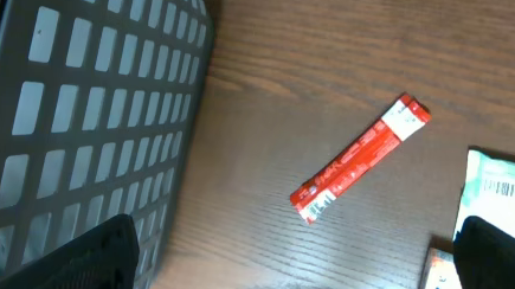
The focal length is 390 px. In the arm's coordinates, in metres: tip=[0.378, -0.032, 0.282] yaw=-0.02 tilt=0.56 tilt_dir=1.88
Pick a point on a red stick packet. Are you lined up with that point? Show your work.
Red stick packet: pixel (404, 119)
Going straight down, the gripper lands at: (349, 155)
Gap right in the image ≈ 0.052 m
Gap up in the image ≈ 0.035 m
Image right, in the arm's axes = (cos(yaw), sin(yaw)) = (cos(-0.02), sin(-0.02)) = (1.000, -0.020)
Image up, in the arm's axes = (-sin(yaw), cos(yaw)) = (0.020, 1.000)
Move = gap right · image right + gap up · image up = 0.052 · (1.000, -0.020) + 0.035 · (0.020, 1.000) = (0.053, 0.034) m
Goal = tip + move = (0.378, -0.032) + (0.053, 0.034) = (0.431, 0.002) m
Length of the move = √(0.053² + 0.034²) = 0.063 m
Lined up (within 0.02 m)? 0.063 ≥ 0.02, so no
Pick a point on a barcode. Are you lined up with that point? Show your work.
Barcode: pixel (496, 187)
Going straight down, the gripper lands at: (349, 155)
Gap right in the image ≈ 0.130 m
Gap up in the image ≈ -0.024 m
Image right, in the arm's axes = (cos(yaw), sin(yaw)) = (cos(-0.02), sin(-0.02)) = (1.000, -0.020)
Image up, in the arm's axes = (-sin(yaw), cos(yaw)) = (0.020, 1.000)
Move = gap right · image right + gap up · image up = 0.130 · (1.000, -0.020) + (-0.024) · (0.020, 1.000) = (0.130, -0.027) m
Goal = tip + move = (0.378, -0.032) + (0.130, -0.027) = (0.508, -0.059) m
Length of the move = √(0.130² + (-0.027)²) = 0.133 m
Lined up (within 0.02 m)? 0.133 ≥ 0.02, so no
